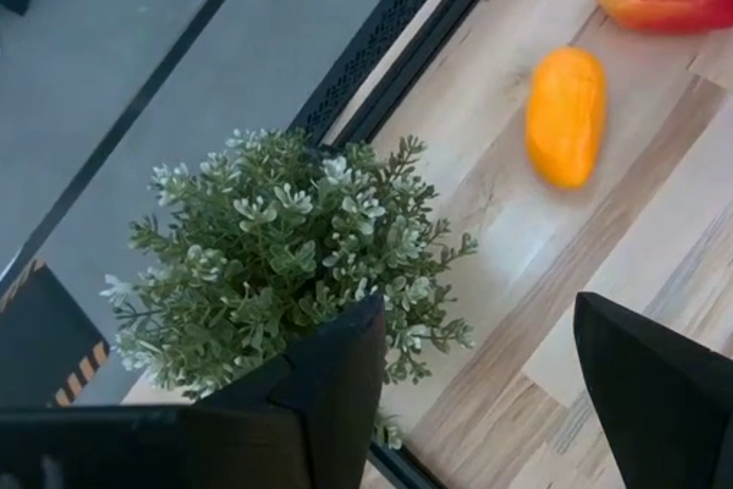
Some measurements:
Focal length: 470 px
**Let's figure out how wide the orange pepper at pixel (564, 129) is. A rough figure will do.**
6 cm

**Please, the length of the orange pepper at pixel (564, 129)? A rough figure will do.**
11 cm

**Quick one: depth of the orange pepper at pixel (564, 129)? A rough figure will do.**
34 cm

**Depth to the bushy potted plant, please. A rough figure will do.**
22 cm

